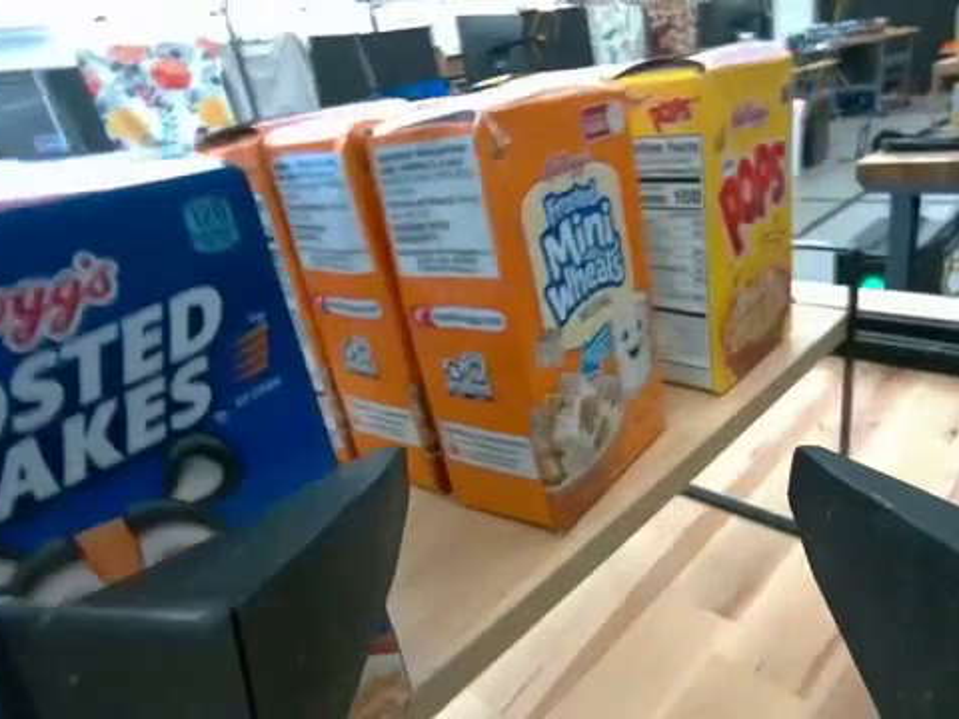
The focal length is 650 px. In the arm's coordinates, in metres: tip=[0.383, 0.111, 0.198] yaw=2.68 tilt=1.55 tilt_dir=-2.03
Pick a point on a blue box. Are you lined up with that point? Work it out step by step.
Blue box: at (76, 400)
Spot straight below the gripper: below the image
Error right in the image ≈ -0.078 m
Error up in the image ≈ -0.007 m, after correcting for the viewing angle (in raw pixels, the point is above the landing spot)
Image right, in the arm's axes = (cos(yaw), sin(yaw)) = (cos(2.68), sin(2.68)) = (-0.895, 0.445)
Image up, in the arm's axes = (-sin(yaw), cos(yaw)) = (-0.445, -0.895)
Move = error right × image right + error up × image up = -0.078 × (-0.895, 0.445) + (-0.007) × (-0.445, -0.895) = (0.073, -0.028) m
Target = tip + move = (0.383, 0.111) + (0.073, -0.028) = (0.456, 0.083) m
Distance to move = √(0.073² + (-0.028)²) = 0.078 m
Lined up (within 0.02 m)? 0.078 ≥ 0.02, so no
